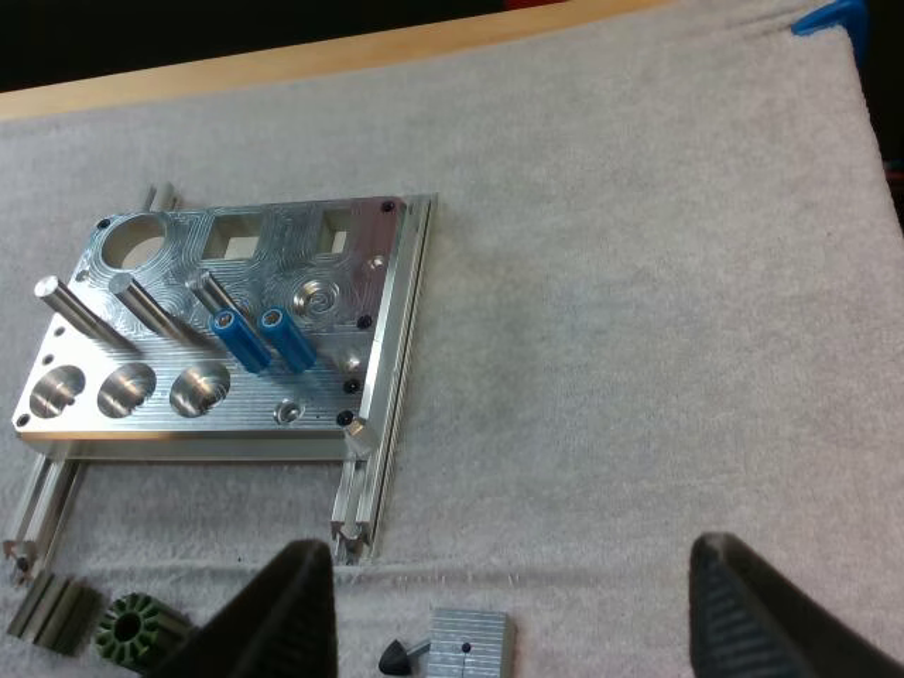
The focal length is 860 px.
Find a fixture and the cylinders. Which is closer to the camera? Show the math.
Fixture: at (339, 256), depth ≈ 57.1 cm
Cylinders: at (291, 342), depth ≈ 50.6 cm
Depths: 50.6 < 57.1
Closer: cylinders
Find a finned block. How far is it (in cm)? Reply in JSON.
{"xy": [465, 639], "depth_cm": 44.9}
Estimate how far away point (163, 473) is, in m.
0.575
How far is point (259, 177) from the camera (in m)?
0.710
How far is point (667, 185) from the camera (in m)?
0.617
